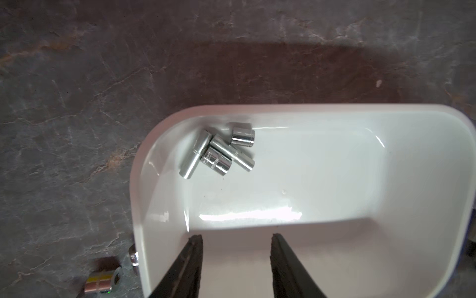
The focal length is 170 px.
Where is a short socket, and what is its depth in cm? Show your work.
Pixel: (219, 163)
Edge pixels: (204, 153), (229, 169)
Apparent size = sqrt((229 - 204)**2 + (169 - 153)**2) = 30 px
Actual size ~ 2.6 cm
Distance = focal length * actual size / apparent size = 170 * 2.6 / 30 = 14.7 cm
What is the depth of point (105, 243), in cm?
17.5
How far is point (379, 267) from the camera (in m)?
0.17
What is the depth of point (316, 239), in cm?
19.4
